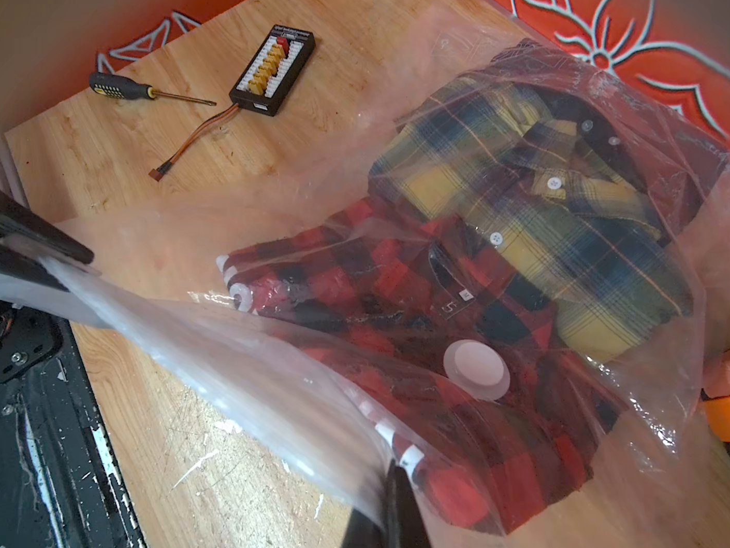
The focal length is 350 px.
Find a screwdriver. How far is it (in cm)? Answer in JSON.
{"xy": [114, 85], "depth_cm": 51.5}
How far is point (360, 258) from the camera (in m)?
0.344
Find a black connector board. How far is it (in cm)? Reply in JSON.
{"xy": [297, 42], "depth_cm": 52.2}
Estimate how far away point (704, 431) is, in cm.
31.9
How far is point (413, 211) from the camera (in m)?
0.372
